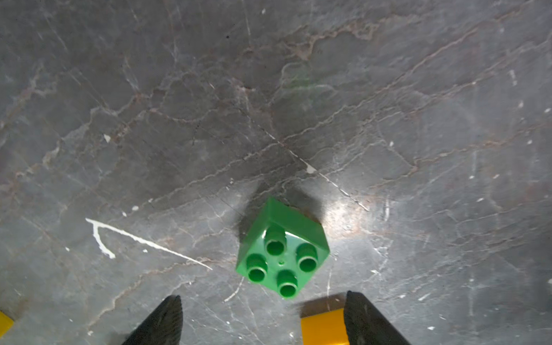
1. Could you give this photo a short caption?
A toy building brick rests on a dark, veined stone-like surface, seen from above.
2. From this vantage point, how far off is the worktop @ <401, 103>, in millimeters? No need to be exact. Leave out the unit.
100
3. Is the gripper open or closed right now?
The gripper looks open, with a gap between its two dark fingers.
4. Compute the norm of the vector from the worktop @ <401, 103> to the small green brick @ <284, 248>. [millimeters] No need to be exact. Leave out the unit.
73
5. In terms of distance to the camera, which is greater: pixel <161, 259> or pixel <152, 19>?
pixel <161, 259>
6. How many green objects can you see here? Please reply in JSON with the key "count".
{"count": 1}
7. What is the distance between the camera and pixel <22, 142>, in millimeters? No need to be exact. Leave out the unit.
102
